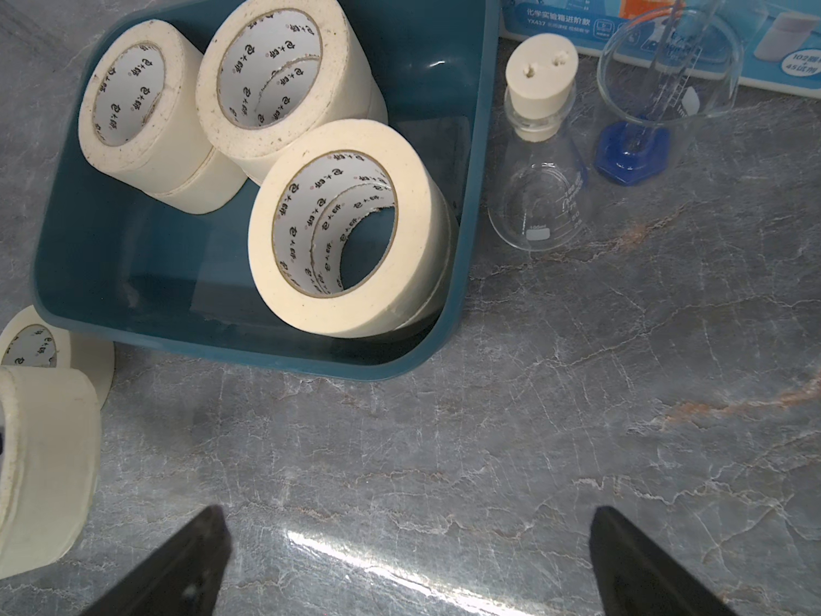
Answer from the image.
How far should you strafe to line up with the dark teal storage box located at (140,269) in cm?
26.0 left

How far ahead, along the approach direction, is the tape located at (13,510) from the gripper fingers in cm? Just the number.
6.4

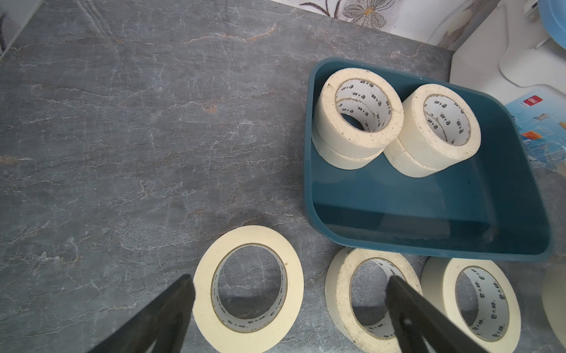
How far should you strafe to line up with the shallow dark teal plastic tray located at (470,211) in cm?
30.5 right

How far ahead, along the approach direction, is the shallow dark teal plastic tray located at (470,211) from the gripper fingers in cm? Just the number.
20.6

